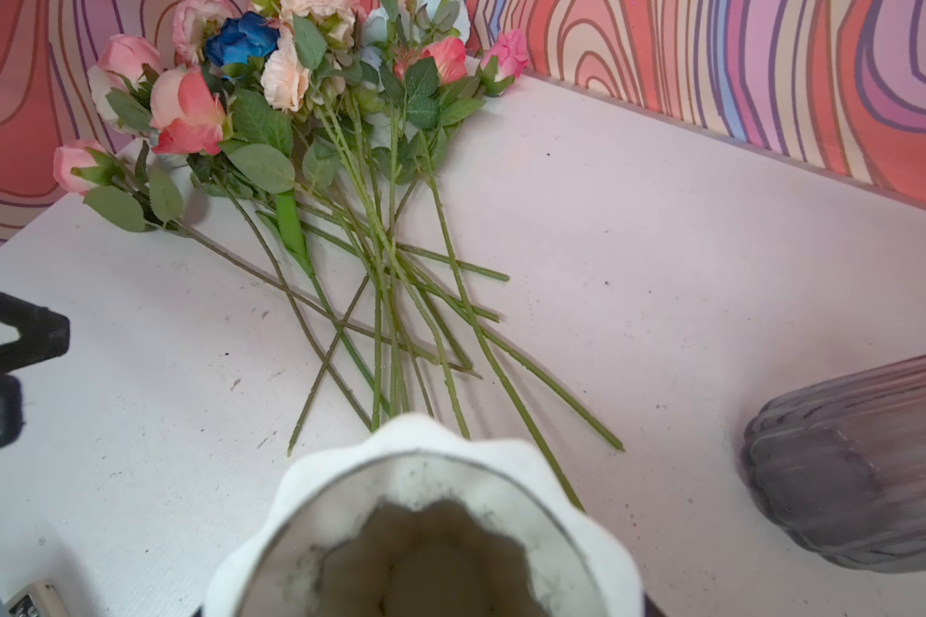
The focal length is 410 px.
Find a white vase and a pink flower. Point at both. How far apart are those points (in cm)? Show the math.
White vase: pixel (333, 600), depth ≈ 8.0 cm
Pink flower: pixel (185, 107), depth ≈ 37.0 cm
Difference in the image plane ≈ 30.3 cm
Depth difference = 37.0 - 8.0 = 29.0 cm
Straight-line distance = √(difference in the image plane² + depth difference²) = √(30.3² + 29.0²) = 41.9 cm
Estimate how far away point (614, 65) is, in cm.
48.0
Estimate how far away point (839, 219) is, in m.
0.38
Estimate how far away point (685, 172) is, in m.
0.42
